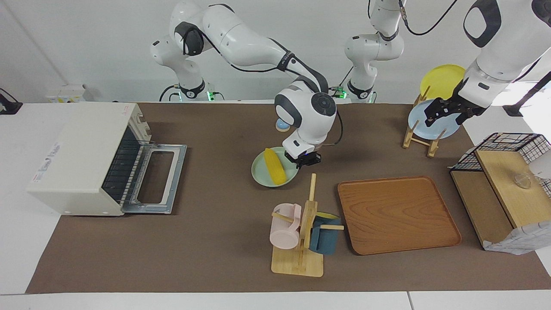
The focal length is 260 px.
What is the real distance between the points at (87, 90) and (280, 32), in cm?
142.0
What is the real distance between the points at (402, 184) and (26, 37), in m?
2.17
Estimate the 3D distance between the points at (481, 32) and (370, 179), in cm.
57.1
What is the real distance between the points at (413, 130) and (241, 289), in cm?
90.0
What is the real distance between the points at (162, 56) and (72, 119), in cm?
39.4
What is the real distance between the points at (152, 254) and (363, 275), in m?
0.66
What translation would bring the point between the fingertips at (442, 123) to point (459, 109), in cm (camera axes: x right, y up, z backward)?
-1.2, 2.5, 9.0
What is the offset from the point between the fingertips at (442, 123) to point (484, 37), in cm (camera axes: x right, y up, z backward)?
-5.0, 14.9, 21.8
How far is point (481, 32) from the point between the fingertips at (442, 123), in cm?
27.3
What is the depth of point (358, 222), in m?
0.90
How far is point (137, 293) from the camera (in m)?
0.77
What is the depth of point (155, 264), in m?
0.82
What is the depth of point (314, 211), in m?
0.58
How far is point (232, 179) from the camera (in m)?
1.00
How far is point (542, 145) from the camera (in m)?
0.85
